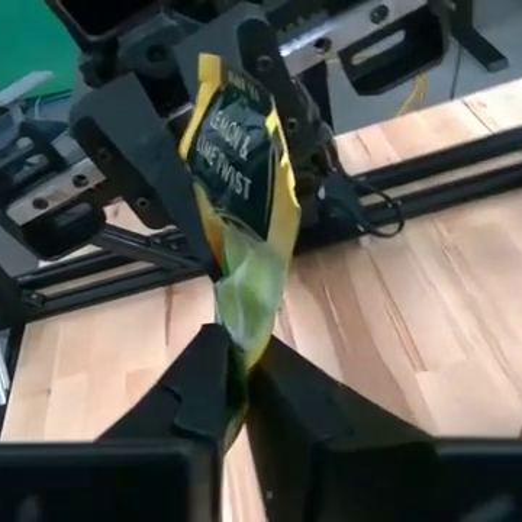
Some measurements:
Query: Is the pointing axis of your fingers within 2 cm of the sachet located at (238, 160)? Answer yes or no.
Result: No.
